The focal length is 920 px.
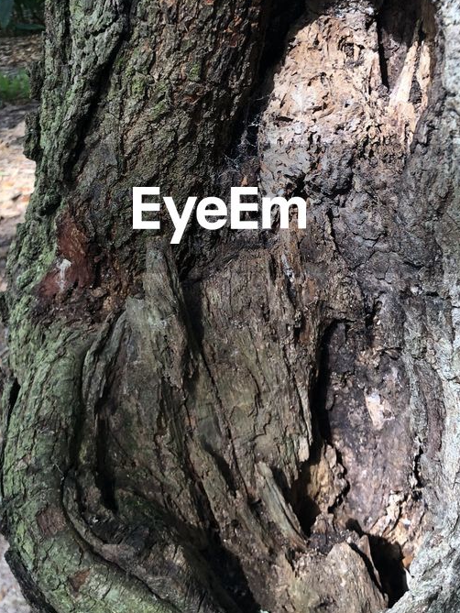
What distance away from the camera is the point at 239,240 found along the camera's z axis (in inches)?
78.1

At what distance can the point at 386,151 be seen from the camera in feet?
5.90

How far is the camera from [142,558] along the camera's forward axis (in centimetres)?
173

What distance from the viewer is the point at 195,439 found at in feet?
6.34

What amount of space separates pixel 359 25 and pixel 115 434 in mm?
980

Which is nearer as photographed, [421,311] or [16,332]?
[421,311]

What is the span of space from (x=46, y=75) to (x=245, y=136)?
0.47 metres

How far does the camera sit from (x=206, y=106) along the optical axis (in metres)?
1.84

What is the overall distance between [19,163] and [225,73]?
3.19 metres

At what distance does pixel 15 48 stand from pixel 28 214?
16.4 feet

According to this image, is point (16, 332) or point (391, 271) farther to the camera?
point (16, 332)

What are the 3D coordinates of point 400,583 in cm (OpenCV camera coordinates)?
(35, 57, 197)

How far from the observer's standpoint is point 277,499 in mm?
1918

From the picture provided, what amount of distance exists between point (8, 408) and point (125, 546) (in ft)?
1.52

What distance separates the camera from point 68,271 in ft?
6.69

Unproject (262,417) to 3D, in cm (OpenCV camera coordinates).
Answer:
(7, 23, 195)

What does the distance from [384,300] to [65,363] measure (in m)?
0.68

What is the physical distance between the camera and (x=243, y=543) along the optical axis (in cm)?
190

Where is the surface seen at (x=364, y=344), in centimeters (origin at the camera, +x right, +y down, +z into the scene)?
(28, 8, 191)

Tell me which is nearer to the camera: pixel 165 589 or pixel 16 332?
pixel 165 589

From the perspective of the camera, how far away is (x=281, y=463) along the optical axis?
196cm
